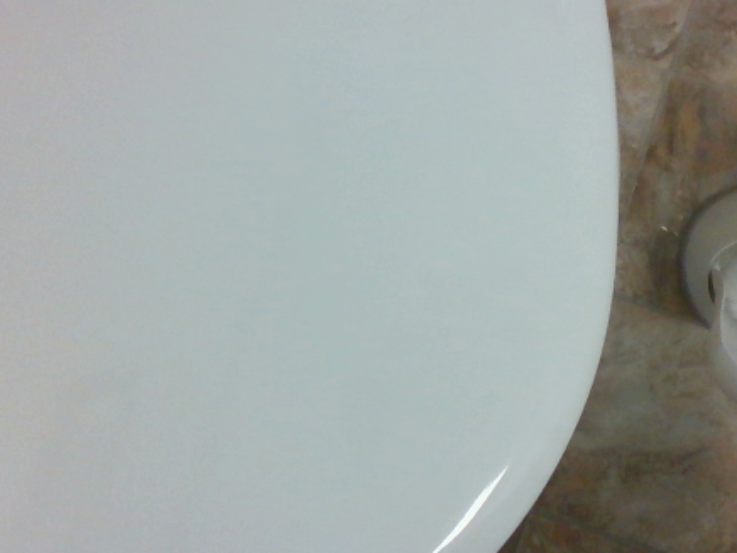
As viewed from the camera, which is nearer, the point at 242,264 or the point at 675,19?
the point at 242,264

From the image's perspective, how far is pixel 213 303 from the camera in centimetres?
47.5

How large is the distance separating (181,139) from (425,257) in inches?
4.94

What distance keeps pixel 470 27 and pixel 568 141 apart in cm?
7.0

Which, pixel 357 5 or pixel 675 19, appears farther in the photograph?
pixel 675 19

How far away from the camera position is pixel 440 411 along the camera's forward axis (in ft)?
1.529

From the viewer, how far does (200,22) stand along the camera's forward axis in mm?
481

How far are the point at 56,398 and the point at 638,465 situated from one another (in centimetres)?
66.7

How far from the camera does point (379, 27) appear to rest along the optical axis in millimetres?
476

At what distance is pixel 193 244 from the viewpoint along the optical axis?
18.78 inches

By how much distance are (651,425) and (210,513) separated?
0.626m

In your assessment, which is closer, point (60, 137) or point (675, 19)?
point (60, 137)

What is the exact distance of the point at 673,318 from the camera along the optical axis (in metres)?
0.987

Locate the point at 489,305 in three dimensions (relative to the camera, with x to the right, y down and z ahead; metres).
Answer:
(0.055, 0.013, 0.467)

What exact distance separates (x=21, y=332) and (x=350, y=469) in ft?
0.535

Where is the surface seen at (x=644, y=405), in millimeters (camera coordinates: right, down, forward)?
(269, 125, 992)

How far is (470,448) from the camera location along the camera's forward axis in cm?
46.5

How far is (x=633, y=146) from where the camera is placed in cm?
98.2

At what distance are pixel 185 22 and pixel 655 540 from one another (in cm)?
73.3

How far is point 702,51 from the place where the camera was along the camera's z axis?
38.41 inches

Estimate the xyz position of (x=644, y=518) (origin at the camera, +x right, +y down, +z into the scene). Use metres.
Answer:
(0.268, 0.235, 0.996)
